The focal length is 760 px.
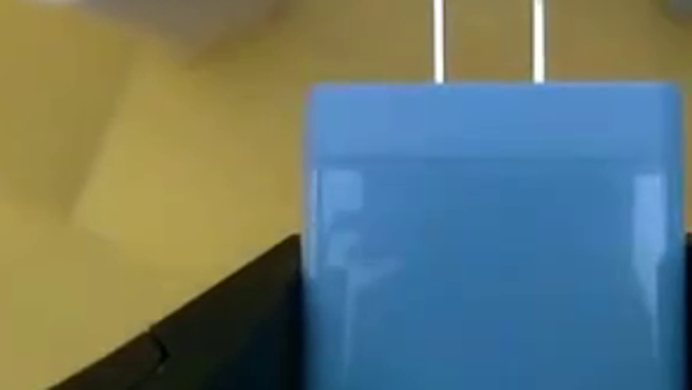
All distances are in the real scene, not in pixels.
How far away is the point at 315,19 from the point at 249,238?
3.8cm

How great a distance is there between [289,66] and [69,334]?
0.189ft

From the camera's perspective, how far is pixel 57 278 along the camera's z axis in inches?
5.26

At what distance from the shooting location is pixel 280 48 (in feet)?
0.42

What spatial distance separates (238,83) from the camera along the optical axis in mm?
129

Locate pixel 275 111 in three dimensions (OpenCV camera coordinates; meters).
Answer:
(-0.011, -0.014, 0.129)

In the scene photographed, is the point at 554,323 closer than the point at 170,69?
Yes

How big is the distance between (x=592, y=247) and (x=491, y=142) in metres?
0.02

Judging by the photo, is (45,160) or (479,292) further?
(45,160)

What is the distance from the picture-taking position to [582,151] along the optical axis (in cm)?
8.3

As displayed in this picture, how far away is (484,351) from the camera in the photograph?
85 millimetres

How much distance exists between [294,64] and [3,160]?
52 millimetres

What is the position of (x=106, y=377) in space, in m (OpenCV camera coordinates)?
(-0.020, 0.015, 0.069)

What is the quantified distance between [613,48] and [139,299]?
89mm

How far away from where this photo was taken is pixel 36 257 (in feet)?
0.44

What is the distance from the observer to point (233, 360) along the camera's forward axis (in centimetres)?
7.3

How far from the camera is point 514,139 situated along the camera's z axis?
8.4cm

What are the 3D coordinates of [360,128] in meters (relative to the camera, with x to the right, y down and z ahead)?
(0.002, -0.008, 0.087)

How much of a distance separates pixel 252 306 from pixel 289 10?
0.06 meters

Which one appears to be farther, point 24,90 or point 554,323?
point 24,90

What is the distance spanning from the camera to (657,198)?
3.24 inches
